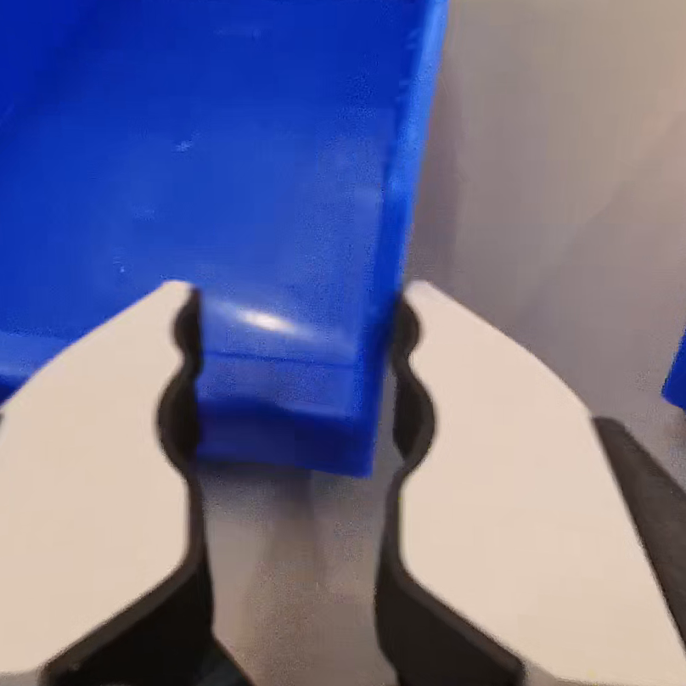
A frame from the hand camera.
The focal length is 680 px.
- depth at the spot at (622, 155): 11 in
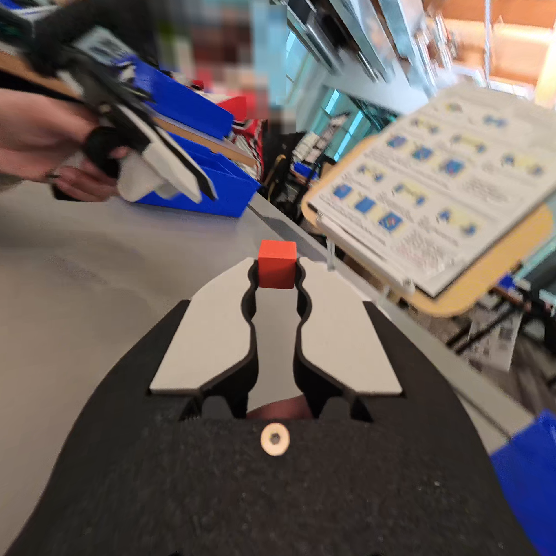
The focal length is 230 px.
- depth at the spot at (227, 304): 4 in
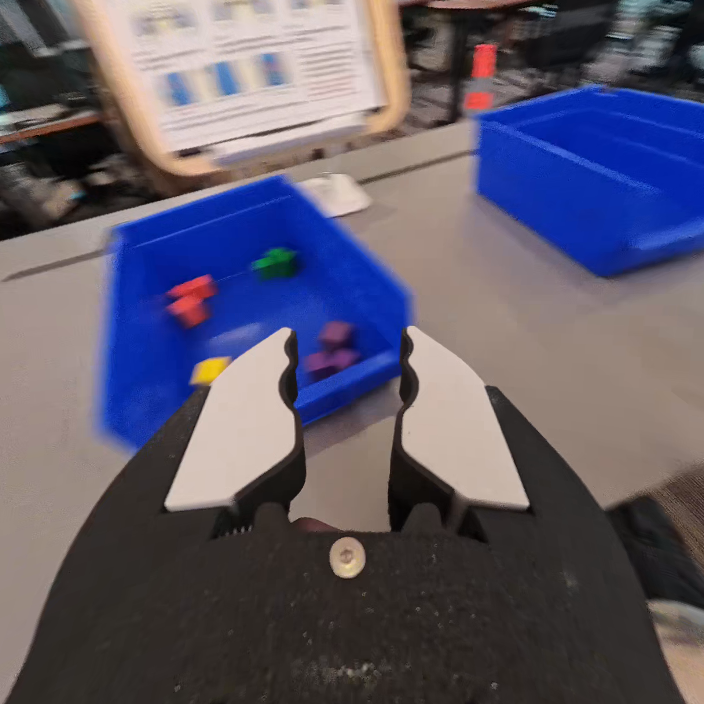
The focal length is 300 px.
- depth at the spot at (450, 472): 3 in
